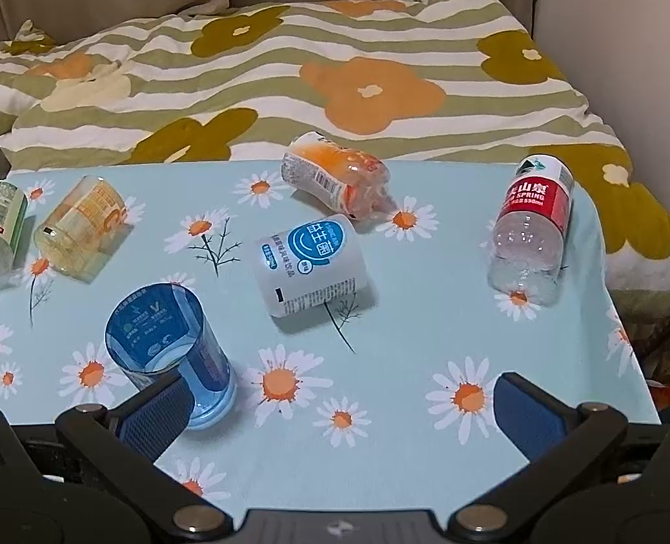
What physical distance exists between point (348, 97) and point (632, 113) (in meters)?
0.633

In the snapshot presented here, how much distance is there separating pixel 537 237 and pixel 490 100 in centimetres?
63.0

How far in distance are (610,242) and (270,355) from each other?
0.426 m

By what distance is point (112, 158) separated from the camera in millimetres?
855

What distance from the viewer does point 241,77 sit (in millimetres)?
940

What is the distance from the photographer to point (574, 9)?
1.029 meters

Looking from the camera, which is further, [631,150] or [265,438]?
[631,150]

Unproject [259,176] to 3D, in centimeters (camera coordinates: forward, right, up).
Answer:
(48.5, -7.7, 9.8)

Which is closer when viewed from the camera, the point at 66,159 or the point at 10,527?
the point at 10,527

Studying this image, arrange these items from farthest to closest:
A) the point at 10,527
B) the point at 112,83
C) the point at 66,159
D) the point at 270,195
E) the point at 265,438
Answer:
the point at 112,83
the point at 66,159
the point at 270,195
the point at 265,438
the point at 10,527

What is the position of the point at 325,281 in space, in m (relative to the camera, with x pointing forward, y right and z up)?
(0.342, -0.007, -0.006)

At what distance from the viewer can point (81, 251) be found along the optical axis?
391 mm

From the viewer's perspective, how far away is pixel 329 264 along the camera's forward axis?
13.37 inches

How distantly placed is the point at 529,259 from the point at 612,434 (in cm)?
30.2

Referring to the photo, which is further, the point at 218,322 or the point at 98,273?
the point at 98,273

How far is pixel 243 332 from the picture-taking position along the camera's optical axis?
1.203 ft

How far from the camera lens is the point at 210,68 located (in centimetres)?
104.3

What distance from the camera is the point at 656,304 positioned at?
542 mm

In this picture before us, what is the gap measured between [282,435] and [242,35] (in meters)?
1.117

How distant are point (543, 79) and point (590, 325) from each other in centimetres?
76.7

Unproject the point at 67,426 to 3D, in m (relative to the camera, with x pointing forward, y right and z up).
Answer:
(0.078, -0.051, -0.029)

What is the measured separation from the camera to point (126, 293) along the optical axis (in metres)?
0.394

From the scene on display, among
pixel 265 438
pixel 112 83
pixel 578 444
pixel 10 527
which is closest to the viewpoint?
pixel 10 527
